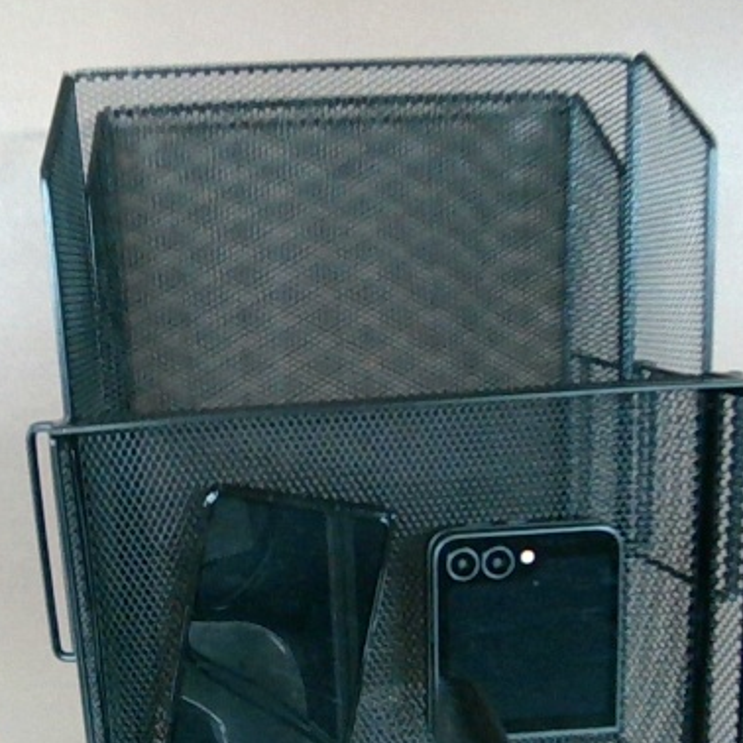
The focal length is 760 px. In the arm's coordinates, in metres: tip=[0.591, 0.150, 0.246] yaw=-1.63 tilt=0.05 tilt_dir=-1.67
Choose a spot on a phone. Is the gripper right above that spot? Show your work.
Phone: at (289, 574)
Where the gripper would land: (221, 546)
Gap right in the picture ≈ 0.025 m
Gap up in the picture ≈ -0.011 m
Picture right, in the arm's axes = (cos(yaw), sin(yaw)) = (cos(-1.63), sin(-1.63)) = (-0.059, -0.998)
Picture up, in the arm's axes = (-sin(yaw), cos(yaw)) = (0.998, -0.059)
Move = gap right · picture right + gap up · picture up = 0.025 · (-0.059, -0.998) + (-0.011) · (0.998, -0.059) = (-0.012, -0.024) m
Target = tip + move = (0.591, 0.150) + (-0.012, -0.024) = (0.579, 0.126) m
Distance to move = √((-0.012)² + (-0.024)²) = 0.027 m
Lined up (within 0.02 m)? 0.027 ≥ 0.02, so no
